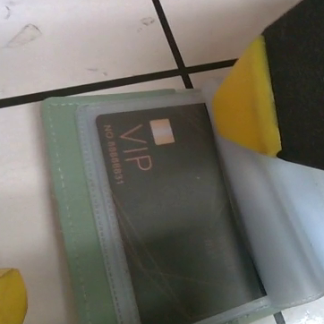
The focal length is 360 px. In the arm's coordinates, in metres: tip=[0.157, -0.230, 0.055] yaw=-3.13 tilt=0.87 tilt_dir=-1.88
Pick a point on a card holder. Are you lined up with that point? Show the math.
Card holder: at (61, 210)
Spot straight below the gripper: (160, 287)
Error right in the picture ≈ -0.038 m
Error up in the picture ≈ 0.027 m
Picture right, in the arm's axes = (cos(yaw), sin(yaw)) = (cos(-3.13), sin(-3.13)) = (-1.000, -0.012)
Picture up, in the arm's axes = (-sin(yaw), cos(yaw)) = (0.012, -1.000)
Move = error right × picture right + error up × picture up = -0.038 × (-1.000, -0.012) + 0.027 × (0.012, -1.000) = (0.038, -0.027) m
Target = tip + move = (0.157, -0.230) + (0.038, -0.027) = (0.195, -0.257) m
Length of the move = √(0.038² + (-0.027)²) = 0.047 m
Lined up (within 0.02 m)? 0.047 ≥ 0.02, so no
